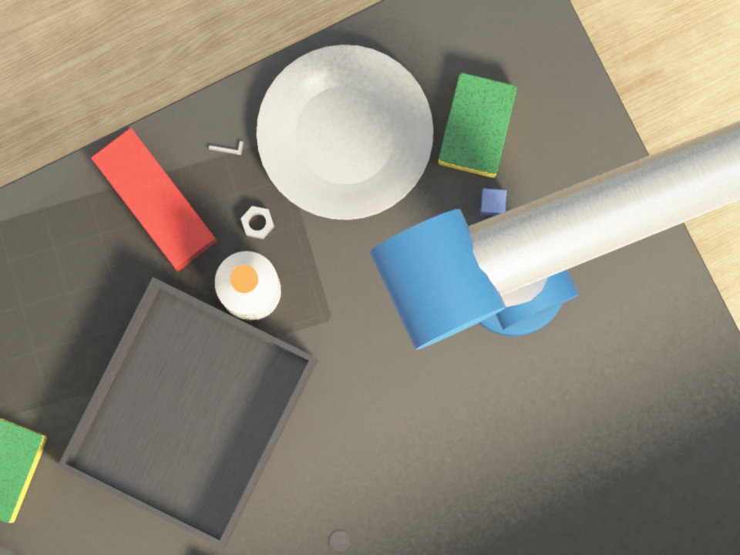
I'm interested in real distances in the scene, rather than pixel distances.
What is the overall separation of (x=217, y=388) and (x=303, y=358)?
0.364ft

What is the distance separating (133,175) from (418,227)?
668 mm

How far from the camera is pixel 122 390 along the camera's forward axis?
2.720 metres

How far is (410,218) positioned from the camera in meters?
2.741

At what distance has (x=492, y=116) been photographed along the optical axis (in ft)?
8.913

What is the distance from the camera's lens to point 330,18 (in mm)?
3597

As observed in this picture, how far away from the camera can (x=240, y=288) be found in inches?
101.96

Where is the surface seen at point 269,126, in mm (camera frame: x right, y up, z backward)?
(-112, 168, -2732)

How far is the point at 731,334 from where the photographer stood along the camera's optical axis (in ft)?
8.955

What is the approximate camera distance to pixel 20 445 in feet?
8.787

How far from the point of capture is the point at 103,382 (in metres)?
2.667

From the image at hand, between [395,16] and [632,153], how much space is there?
0.307 metres

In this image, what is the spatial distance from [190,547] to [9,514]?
202 mm

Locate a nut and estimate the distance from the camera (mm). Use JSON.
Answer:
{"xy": [257, 212], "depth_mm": 2724}

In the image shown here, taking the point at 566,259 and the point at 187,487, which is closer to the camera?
the point at 566,259

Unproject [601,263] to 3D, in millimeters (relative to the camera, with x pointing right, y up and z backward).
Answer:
(259, 16, -2737)

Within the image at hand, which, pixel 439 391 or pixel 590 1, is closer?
pixel 439 391

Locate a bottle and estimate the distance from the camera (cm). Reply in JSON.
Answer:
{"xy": [247, 285], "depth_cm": 259.0}

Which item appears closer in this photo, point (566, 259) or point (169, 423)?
point (566, 259)
